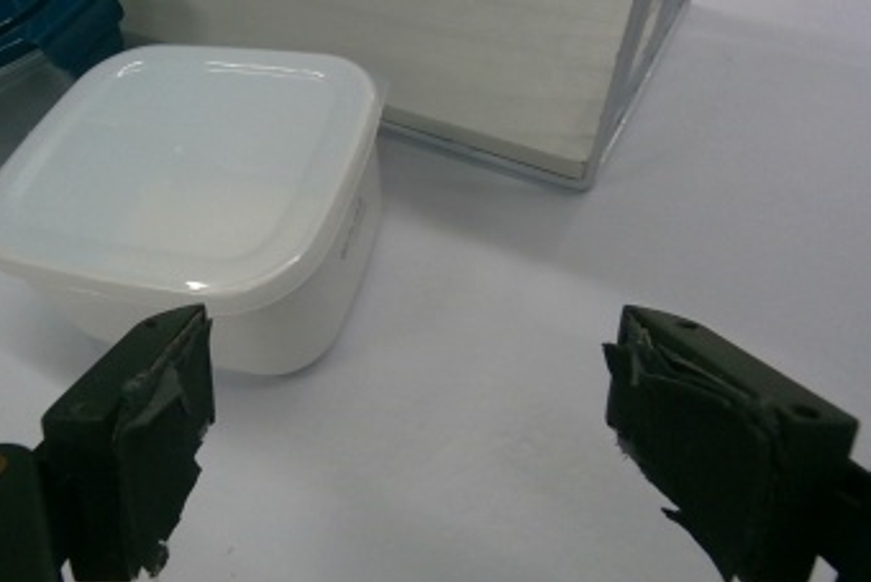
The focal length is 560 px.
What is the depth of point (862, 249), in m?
0.206
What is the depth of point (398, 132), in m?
0.268
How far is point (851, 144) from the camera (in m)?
0.233
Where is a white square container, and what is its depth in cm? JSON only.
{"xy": [185, 193], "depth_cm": 17.6}
